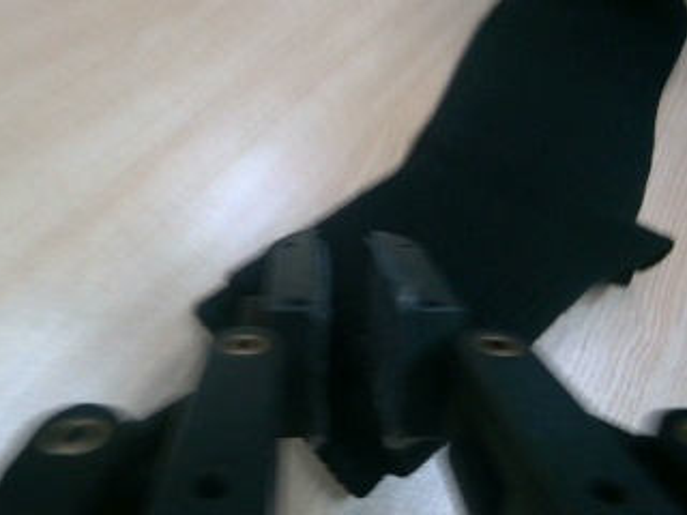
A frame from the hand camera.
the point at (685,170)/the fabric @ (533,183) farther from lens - the point at (685,170)
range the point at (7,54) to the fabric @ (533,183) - 8.2 in
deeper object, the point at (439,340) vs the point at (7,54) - the point at (7,54)
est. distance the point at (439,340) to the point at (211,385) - 1.4 in
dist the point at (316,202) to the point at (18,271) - 3.8 in
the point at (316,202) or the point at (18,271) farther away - the point at (316,202)
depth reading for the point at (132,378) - 4.9 in
